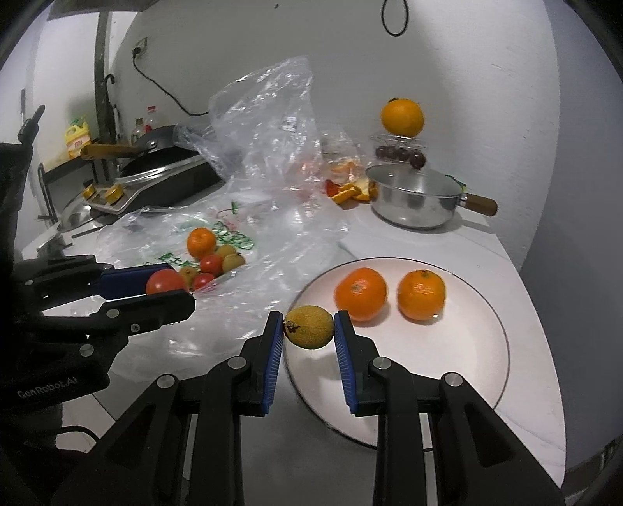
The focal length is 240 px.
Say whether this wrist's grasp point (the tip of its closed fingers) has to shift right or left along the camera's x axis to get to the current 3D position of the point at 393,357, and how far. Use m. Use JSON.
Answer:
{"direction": "right", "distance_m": 0.064}

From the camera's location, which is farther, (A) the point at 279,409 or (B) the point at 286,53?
(B) the point at 286,53

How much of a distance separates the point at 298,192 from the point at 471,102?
554 mm

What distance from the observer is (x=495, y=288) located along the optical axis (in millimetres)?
223

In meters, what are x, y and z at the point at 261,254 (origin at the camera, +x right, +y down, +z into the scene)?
(-0.054, 0.000, 0.282)

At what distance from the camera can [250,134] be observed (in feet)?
1.223

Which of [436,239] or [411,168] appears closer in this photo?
[436,239]

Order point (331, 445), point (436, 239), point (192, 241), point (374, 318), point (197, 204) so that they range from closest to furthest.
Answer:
point (331, 445)
point (374, 318)
point (192, 241)
point (436, 239)
point (197, 204)

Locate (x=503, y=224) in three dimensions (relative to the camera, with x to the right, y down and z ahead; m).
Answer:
(0.589, -0.091, 0.540)

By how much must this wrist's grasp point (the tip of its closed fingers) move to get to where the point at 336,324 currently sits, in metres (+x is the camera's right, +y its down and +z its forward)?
(0.013, -0.003, -0.019)

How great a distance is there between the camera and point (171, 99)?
2.148ft

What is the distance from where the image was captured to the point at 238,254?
0.843ft

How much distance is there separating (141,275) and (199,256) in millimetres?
157

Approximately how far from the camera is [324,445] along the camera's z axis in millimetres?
116

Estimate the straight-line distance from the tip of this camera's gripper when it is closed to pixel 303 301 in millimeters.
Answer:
59

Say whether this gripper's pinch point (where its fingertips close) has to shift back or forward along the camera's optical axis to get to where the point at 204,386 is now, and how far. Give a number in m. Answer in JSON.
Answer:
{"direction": "back", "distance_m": 0.067}

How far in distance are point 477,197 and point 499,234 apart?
16.11 inches

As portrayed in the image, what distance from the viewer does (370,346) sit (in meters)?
0.090

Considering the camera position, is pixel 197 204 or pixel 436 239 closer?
pixel 436 239

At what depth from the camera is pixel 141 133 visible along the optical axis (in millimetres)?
682

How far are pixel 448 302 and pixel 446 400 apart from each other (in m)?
0.167

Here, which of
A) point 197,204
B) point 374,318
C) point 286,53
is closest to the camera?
point 374,318

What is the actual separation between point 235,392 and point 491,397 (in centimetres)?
15.7

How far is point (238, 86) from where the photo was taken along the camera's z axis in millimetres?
311

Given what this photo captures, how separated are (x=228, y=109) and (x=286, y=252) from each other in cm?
29.3

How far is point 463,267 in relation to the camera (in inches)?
10.24

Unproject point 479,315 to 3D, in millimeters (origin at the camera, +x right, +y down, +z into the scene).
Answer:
(150, 53, 165)
